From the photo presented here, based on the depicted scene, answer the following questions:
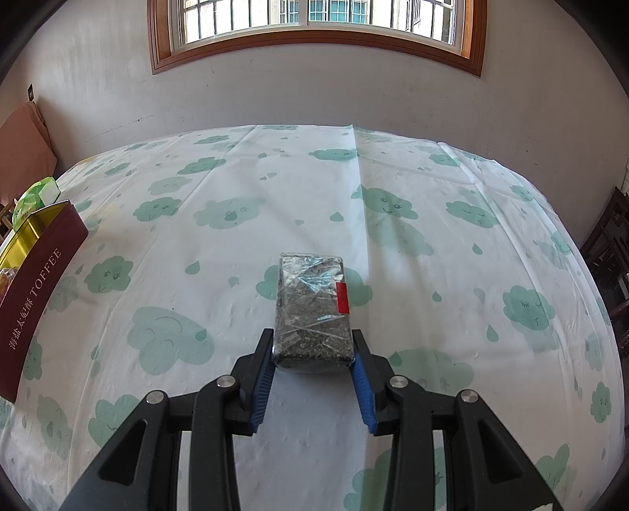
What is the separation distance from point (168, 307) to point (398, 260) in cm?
16.4

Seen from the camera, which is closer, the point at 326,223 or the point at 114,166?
the point at 326,223

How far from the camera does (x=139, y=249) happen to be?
0.177 meters

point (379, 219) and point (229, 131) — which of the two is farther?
point (229, 131)

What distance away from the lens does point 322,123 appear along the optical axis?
2.989 ft

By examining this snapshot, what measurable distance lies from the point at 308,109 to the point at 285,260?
1012 millimetres

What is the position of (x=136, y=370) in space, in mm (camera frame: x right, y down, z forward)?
(-105, 60, 110)

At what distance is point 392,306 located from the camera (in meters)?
0.143

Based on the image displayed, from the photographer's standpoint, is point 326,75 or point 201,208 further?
point 326,75

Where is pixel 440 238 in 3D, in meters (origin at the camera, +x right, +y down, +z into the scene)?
(0.113, -0.029, 0.186)

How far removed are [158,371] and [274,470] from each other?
84 mm

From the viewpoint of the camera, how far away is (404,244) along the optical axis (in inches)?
7.06

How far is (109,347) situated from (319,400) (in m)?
0.143

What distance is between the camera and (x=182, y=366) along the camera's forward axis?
0.380 feet

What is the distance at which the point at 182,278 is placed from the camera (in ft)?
0.514

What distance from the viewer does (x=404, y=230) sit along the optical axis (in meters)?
0.191

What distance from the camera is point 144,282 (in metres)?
0.153

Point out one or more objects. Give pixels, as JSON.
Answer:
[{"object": "window", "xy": [314, 23]}]
